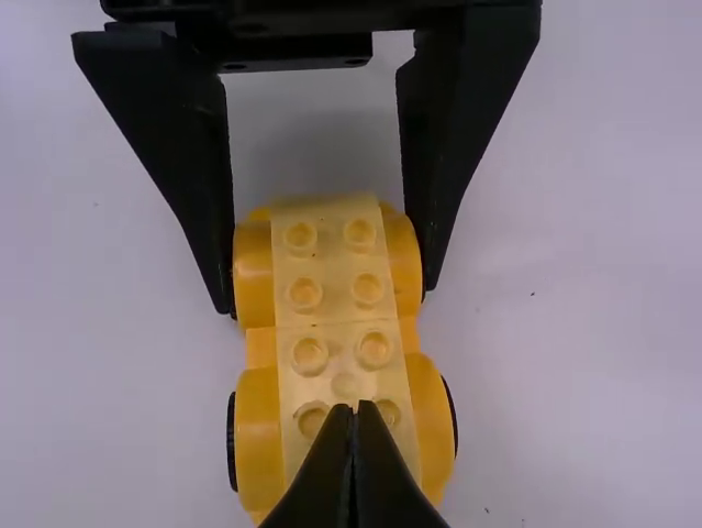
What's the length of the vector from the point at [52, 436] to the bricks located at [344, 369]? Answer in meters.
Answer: 0.094
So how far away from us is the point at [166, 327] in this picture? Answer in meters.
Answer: 0.141
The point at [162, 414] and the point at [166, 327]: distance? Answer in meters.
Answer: 0.027
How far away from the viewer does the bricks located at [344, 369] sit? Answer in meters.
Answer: 0.101
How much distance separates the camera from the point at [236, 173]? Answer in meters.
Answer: 0.166
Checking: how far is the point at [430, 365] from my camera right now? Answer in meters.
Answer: 0.114
